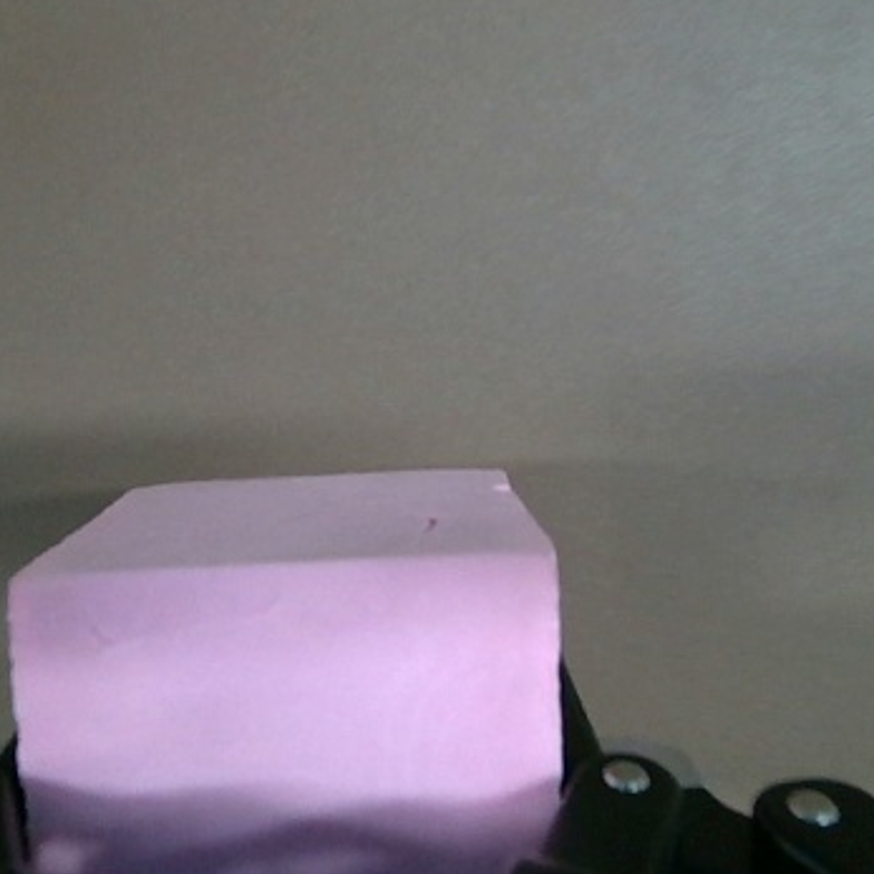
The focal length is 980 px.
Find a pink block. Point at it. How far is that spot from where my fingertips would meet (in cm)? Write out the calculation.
Where the fingertips would meet: pixel (319, 673), depth ≈ 16.4 cm
Pink block: pixel (285, 681), depth ≈ 10.7 cm
Forward = object depth - fingertip depth = 10.7 - 16.4 = -5.7 cm
Right of the fingertips ≈ 0.0 cm
Down from the fingertips ≈ -2.0 cm
Total distance = √(forward² + right² + down²) = √((-5.7)² + 0.0² + (-2.0)²) = 6.0 cm
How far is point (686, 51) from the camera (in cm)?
20.8
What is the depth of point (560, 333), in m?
0.211
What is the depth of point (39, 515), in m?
0.215
